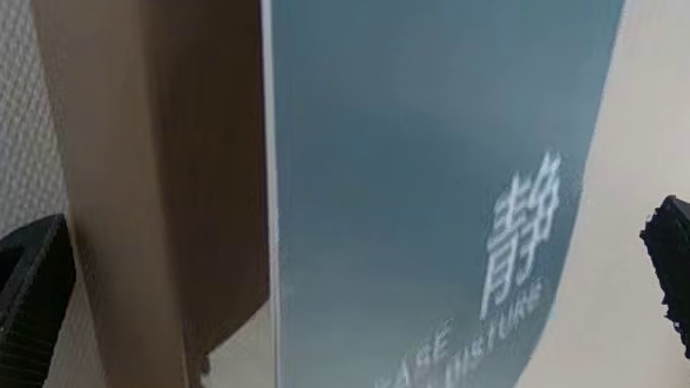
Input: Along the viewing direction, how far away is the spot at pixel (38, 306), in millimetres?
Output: I'd estimate 110 mm.
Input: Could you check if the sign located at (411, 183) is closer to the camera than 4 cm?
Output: No.
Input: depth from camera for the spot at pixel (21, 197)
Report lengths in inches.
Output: It's about 4.9 in away.
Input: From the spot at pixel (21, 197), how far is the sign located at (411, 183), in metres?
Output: Roughly 0.066 m in a straight line.
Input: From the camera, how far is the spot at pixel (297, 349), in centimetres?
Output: The depth is 9.2 cm.
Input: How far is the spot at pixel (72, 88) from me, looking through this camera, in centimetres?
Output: Approximately 11.6 cm.
